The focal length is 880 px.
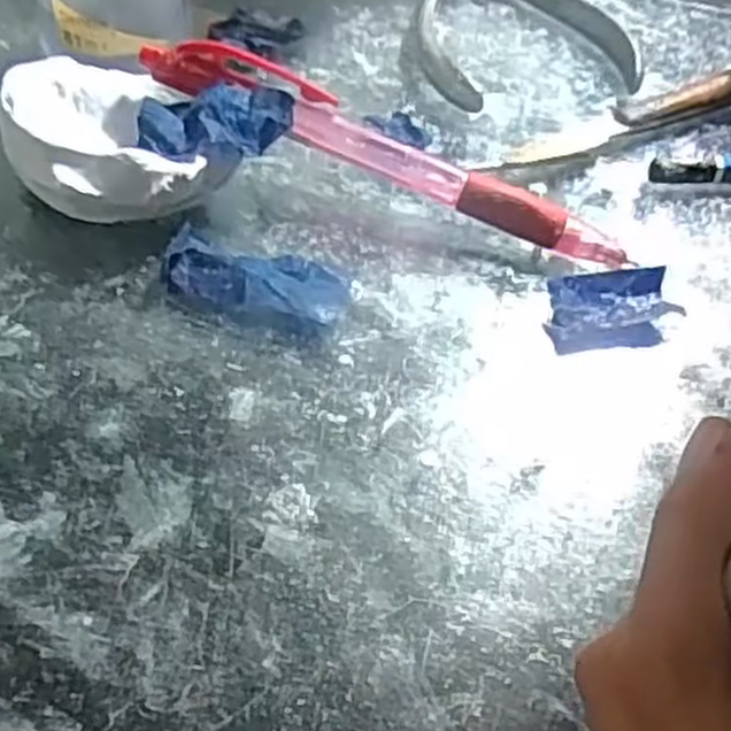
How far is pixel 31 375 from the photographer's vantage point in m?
0.202

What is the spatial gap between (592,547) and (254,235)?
119mm

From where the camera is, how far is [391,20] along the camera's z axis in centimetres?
31.1

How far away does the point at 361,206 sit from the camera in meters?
0.250

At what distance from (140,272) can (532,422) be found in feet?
0.340

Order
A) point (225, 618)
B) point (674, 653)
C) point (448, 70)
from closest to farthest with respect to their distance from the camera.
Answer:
point (674, 653) < point (225, 618) < point (448, 70)

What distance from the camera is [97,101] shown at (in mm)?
248

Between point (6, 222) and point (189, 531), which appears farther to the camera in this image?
point (6, 222)

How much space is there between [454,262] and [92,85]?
108 mm

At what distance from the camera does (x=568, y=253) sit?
24.1 cm

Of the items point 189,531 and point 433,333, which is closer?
point 189,531

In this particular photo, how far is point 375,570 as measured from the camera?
180 mm

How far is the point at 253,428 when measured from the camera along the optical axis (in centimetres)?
19.8

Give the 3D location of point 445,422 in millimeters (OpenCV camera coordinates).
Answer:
(18, 14, 204)

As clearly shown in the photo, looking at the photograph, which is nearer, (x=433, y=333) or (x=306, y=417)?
(x=306, y=417)

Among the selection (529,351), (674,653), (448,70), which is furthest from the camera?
(448,70)

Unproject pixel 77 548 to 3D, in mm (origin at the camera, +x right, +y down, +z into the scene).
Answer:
(-59, 37, 174)

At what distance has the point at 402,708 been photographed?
0.533 feet

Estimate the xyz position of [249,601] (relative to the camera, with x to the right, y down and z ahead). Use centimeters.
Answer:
(-2.3, 4.7, 17.0)

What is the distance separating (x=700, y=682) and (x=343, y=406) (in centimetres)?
11.1

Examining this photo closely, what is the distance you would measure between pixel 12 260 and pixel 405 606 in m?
0.132

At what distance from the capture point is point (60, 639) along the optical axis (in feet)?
0.527
